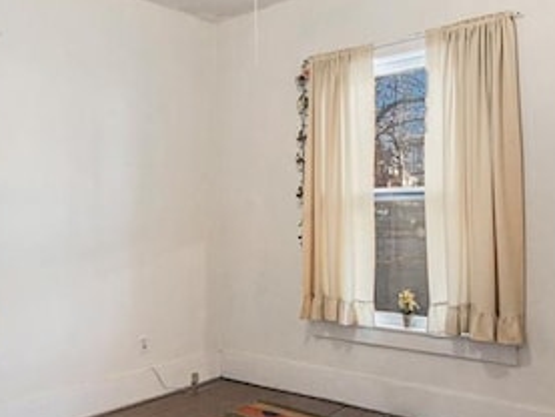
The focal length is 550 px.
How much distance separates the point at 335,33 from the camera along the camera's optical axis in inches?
150

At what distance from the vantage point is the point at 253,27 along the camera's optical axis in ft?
14.1

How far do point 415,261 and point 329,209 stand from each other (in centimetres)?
66

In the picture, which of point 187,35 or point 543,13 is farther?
point 187,35

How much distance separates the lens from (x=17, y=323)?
3.33m

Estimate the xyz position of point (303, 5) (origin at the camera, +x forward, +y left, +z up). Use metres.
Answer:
(3.99, -0.20, 1.47)

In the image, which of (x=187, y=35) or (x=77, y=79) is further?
(x=187, y=35)

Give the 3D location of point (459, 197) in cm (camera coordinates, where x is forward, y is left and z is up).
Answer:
(315, -106, 6)

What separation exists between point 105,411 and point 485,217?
107 inches

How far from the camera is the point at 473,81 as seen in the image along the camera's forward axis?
122 inches

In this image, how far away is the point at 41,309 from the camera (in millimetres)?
3446

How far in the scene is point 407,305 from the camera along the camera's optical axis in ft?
11.5

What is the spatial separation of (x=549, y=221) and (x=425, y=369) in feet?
3.83

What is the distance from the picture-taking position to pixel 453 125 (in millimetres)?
3170

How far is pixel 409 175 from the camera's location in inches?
138

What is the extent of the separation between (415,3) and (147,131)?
2.07 metres

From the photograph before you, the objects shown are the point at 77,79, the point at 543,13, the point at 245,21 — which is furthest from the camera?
the point at 245,21

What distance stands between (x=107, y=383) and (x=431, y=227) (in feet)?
7.80

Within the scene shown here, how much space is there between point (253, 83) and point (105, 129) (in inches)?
46.8

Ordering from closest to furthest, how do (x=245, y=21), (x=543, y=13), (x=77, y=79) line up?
(x=543, y=13) < (x=77, y=79) < (x=245, y=21)

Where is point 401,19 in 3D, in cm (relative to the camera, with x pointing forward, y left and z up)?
(347, -79, 120)

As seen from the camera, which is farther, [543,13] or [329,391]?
[329,391]

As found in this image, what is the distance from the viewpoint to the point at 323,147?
375 cm
